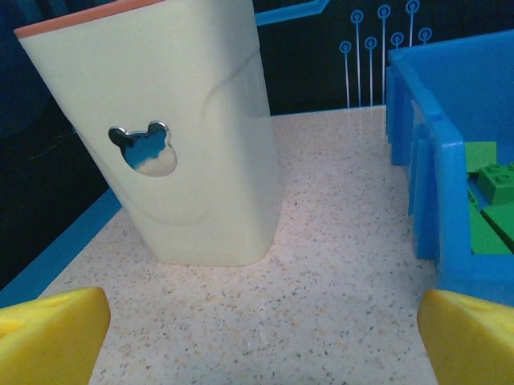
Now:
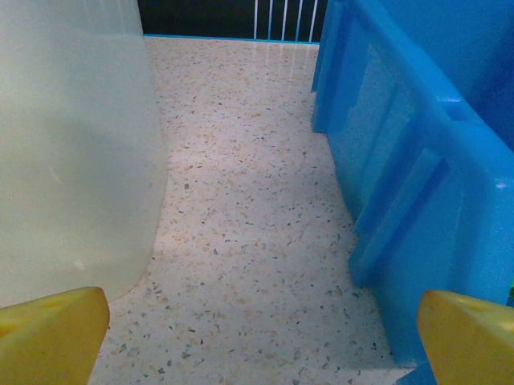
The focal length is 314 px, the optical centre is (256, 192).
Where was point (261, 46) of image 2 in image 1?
[353, 112]
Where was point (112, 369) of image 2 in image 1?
[250, 297]
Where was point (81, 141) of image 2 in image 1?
[244, 156]
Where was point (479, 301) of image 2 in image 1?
on the gripper
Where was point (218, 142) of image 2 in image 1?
[317, 177]
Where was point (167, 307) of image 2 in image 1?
[283, 269]
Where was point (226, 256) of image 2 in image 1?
[322, 242]
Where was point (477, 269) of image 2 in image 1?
[446, 192]
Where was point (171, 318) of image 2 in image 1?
[285, 274]
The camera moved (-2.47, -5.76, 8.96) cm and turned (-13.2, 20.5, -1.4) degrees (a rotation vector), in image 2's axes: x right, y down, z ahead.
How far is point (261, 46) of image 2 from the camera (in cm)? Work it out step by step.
Match in image 1: (353, 112)
Lens distortion: small
Corrected for the turn = (353, 112) rotated by (13.2, -20.5, 1.4) degrees = (243, 35)
Disparity in x = 243 - 261 = -18 px
Pixels from centre = 243 - 256 = -13 px
Depth = (focal length · move right - pixels from centre · move ahead) / disparity = (314 · (-2.47) - (-13) · 8.96) / (-18) = (-775.58 - (-116.48)) / (-18) = -659.1 / (-18) = 36.6 cm
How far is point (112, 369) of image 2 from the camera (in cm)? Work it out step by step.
Match in image 1: (250, 297)
Lens distortion: small
Corrected for the turn = (250, 297) rotated by (13.2, -20.5, 1.4) degrees = (133, 224)
Disparity in y = 224 - 369 = -145 px
Pixels from centre = 224 - 192 = 32 px
Depth = (focal length · move down - pixels from centre · move ahead) / disparity = (314 · (-5.76) - 32 · 8.96) / (-145) = (-1808.64 - 286.72) / (-145) = -2095.36 / (-145) = 14.5 cm
